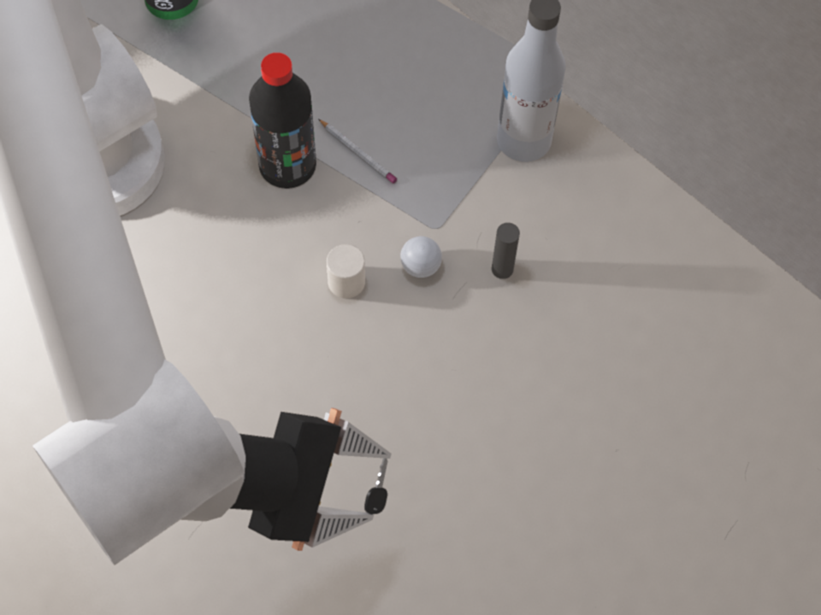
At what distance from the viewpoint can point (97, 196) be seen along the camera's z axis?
43.94 inches

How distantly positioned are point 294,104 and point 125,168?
0.694 ft

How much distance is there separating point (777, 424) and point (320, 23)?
672 mm

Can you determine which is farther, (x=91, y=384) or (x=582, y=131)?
(x=582, y=131)

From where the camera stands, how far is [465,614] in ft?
4.51

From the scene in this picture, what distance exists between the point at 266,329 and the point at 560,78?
390mm

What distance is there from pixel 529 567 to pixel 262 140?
504mm

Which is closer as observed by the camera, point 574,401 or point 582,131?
point 574,401

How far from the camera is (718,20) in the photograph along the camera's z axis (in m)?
2.56

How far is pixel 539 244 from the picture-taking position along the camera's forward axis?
1546 millimetres

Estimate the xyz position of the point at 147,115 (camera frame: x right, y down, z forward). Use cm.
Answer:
(-26.3, -19.2, 147.1)

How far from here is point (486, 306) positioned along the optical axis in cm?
151.4

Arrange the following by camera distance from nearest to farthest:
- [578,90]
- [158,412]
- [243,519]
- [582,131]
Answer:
[158,412], [243,519], [582,131], [578,90]

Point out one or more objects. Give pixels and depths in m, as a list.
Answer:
- bottle (282,124): 1.457 m

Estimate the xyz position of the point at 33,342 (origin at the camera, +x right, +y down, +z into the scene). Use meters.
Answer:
(-0.381, 0.035, 1.488)

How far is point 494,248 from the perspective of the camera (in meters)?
1.49

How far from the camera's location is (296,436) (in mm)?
1207

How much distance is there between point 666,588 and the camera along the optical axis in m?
1.39
